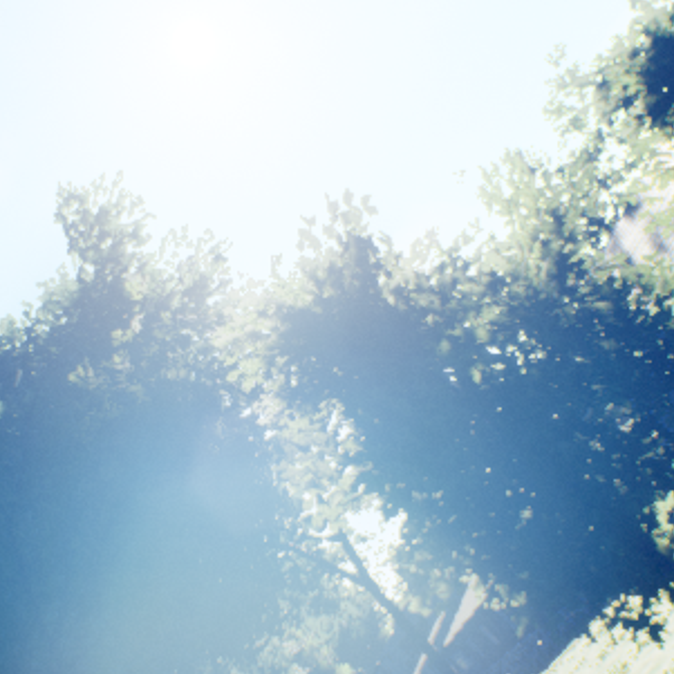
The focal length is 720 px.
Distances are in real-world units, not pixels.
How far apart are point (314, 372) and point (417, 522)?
2059 mm

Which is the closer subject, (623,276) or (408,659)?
(623,276)

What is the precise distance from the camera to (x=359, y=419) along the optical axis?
7.84 metres

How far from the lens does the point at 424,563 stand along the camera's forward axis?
24.7 feet

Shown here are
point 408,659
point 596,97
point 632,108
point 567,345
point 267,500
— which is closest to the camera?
point 567,345

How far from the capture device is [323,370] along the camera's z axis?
8.48 metres

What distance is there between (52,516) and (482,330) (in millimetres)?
19044

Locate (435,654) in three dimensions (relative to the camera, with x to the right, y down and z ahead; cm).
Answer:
(340, 1162, 2608)

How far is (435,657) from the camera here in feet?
85.4

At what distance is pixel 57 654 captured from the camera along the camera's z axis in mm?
20068

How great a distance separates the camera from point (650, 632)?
22.6 ft

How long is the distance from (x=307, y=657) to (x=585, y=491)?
2469 inches

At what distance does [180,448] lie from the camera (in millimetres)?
27330

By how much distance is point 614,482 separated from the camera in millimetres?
7379

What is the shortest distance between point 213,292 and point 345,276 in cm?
2811

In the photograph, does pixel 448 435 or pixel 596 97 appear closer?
pixel 448 435

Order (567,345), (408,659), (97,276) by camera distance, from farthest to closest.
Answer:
(408,659), (97,276), (567,345)

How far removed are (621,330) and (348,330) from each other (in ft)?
9.01

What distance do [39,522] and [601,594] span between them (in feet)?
60.8

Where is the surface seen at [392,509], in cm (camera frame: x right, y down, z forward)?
(48, 164, 678)

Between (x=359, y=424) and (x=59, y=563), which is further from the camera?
(x=59, y=563)

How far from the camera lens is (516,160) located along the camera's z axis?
7.63 metres

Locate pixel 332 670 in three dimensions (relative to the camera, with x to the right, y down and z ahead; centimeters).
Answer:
(-74, 2988, 6267)
